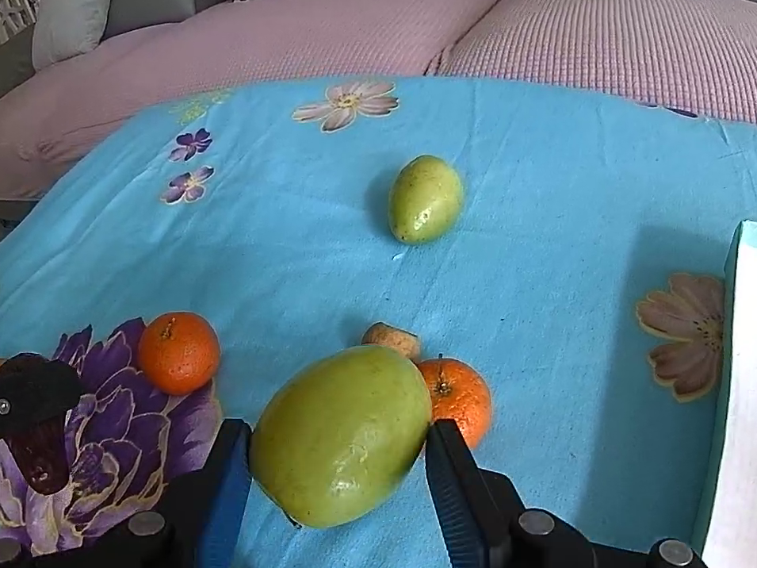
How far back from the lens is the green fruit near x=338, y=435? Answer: In this image, the depth of the green fruit near x=338, y=435 is roughly 0.101 m.
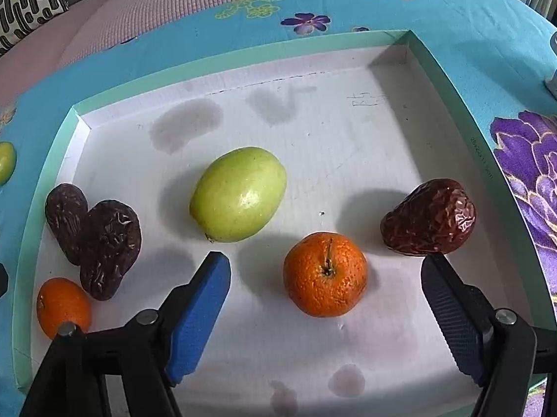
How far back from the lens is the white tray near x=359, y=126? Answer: In this image, the depth of the white tray near x=359, y=126 is roughly 0.184 m.
